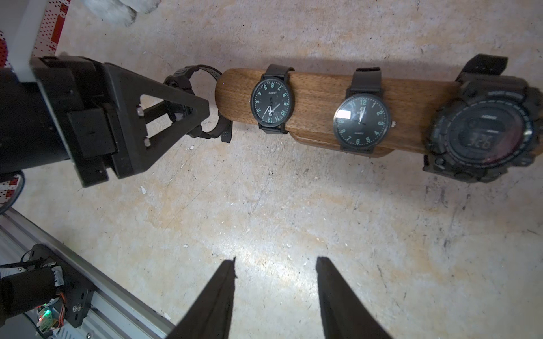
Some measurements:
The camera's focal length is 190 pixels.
**Question:** Can you estimate how wide the chunky watch at pixel (272, 98) actually is, in cm? Round it.
**Answer:** Side to side, the width of the chunky watch at pixel (272, 98) is about 4cm.

**Question:** Tell me how far into the scene the sport watch at pixel (362, 119) sits, measured from the camera. Give it in cm. Round it.
**Answer:** From the viewpoint of this photo, the sport watch at pixel (362, 119) is 14cm away.

**Question:** Estimate the true distance between the chunky watch at pixel (272, 98) and the sport watch at pixel (362, 119). Give it in cm. Round it.
**Answer:** Between the chunky watch at pixel (272, 98) and the sport watch at pixel (362, 119), the distance is 8cm.

